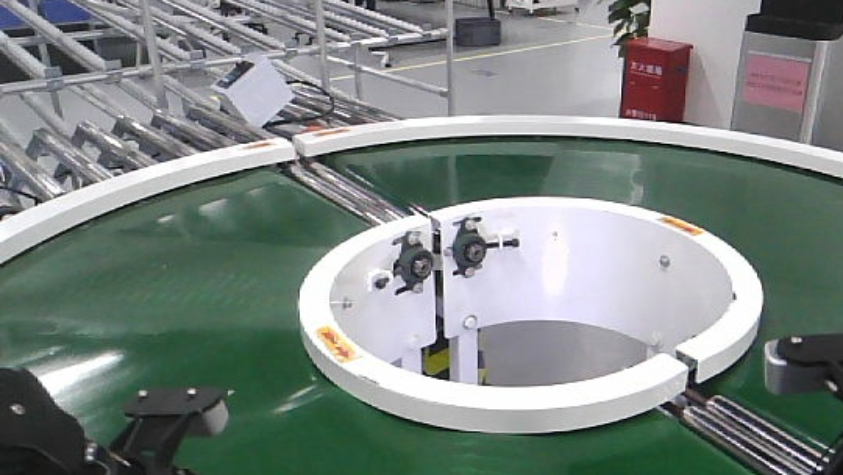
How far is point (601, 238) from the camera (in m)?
1.320
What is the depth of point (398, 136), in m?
1.744
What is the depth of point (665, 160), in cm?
174.1
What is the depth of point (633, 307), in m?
1.332
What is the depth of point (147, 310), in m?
1.086
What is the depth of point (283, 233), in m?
1.324
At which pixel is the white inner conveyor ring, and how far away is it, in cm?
(506, 314), 140.5 cm
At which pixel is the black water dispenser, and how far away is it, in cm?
(784, 71), 332.0 cm
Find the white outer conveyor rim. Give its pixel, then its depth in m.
(24, 225), 1.236 m
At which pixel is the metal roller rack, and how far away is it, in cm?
(150, 39), 227.3 cm
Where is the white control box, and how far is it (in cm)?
(255, 92), 203.4 cm
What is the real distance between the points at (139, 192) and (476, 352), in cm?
69.7
